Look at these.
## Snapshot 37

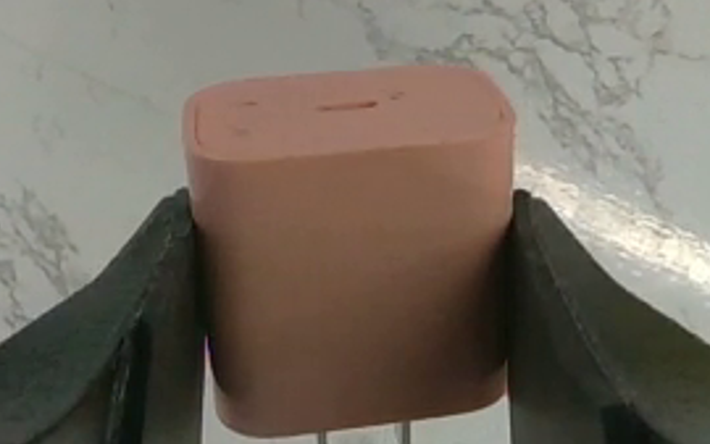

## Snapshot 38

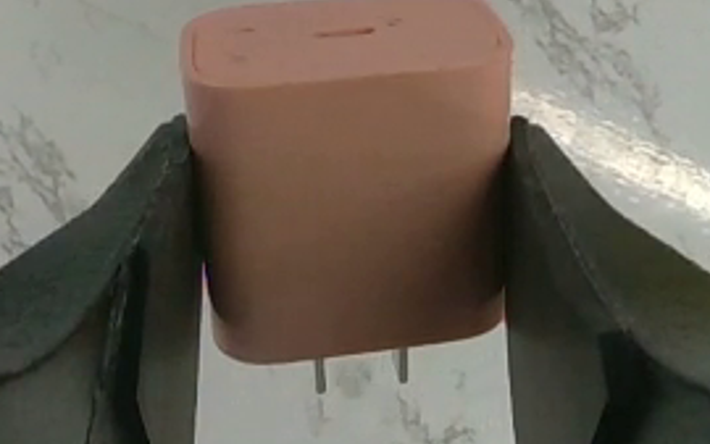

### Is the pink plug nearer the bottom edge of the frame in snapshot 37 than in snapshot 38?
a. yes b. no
a

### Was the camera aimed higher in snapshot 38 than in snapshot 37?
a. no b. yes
a

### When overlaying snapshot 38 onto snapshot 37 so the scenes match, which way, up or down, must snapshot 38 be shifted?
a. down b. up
a

